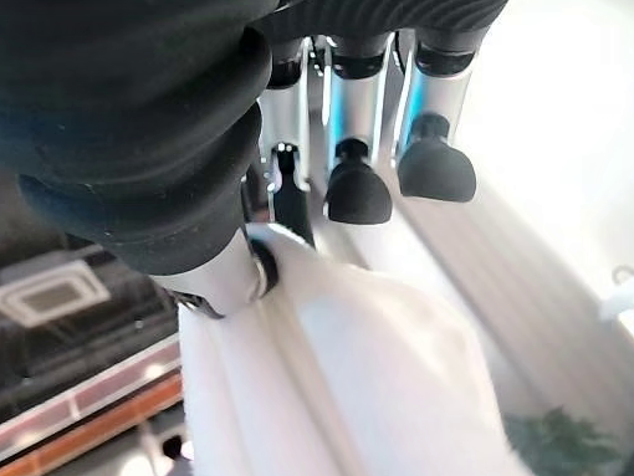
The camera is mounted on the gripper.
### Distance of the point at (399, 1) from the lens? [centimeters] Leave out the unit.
8.4

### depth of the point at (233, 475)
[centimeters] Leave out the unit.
8.9

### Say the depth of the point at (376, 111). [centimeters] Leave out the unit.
15.4

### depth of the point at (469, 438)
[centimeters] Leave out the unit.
8.6

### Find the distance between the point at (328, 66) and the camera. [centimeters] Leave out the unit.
13.8

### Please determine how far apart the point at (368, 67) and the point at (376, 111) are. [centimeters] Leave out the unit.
2.1

